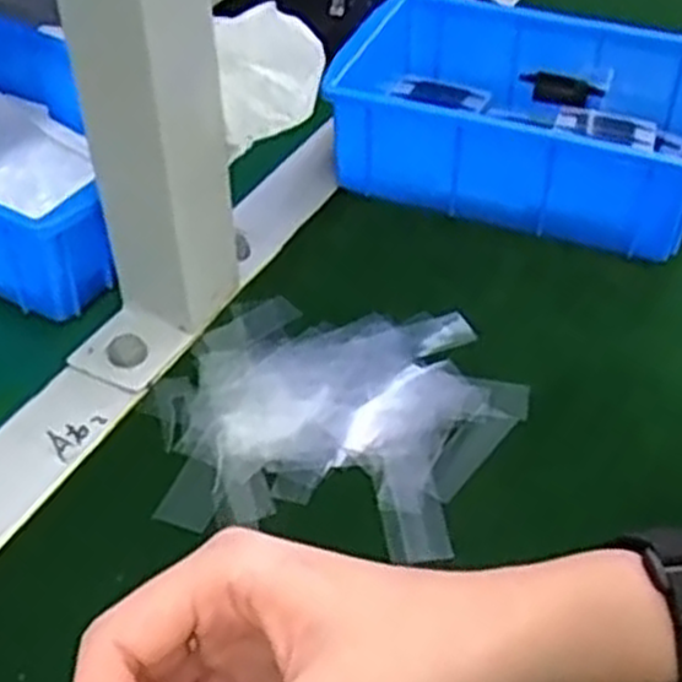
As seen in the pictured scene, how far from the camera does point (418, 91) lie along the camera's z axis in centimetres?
60.7

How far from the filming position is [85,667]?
241mm

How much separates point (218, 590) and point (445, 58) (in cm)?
43.9

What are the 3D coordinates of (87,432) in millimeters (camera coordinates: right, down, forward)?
(-106, 39, 412)

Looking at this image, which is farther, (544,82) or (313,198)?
(544,82)

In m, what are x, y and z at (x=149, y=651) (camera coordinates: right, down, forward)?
(-0.049, 0.079, 0.246)

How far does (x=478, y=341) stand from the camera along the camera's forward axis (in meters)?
0.456

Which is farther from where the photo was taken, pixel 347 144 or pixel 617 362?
pixel 347 144

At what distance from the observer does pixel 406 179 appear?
1.699ft

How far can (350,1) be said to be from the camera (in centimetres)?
68.7

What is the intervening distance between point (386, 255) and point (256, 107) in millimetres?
123

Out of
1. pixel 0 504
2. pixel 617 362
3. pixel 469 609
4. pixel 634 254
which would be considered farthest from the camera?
pixel 634 254

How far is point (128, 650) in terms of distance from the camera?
243 millimetres

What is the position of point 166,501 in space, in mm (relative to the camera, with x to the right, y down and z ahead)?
(-69, 63, 383)

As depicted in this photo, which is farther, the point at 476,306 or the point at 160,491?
the point at 476,306

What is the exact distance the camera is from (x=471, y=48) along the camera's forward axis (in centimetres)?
59.7

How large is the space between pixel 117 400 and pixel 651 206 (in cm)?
27.2

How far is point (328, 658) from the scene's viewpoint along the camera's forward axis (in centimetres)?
23.9

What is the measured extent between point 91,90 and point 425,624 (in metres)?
0.250

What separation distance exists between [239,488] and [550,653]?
0.165 m

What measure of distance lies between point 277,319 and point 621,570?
0.228 metres

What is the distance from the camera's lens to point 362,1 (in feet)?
2.245

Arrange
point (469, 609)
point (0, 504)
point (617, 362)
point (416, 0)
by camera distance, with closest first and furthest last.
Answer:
point (469, 609)
point (0, 504)
point (617, 362)
point (416, 0)
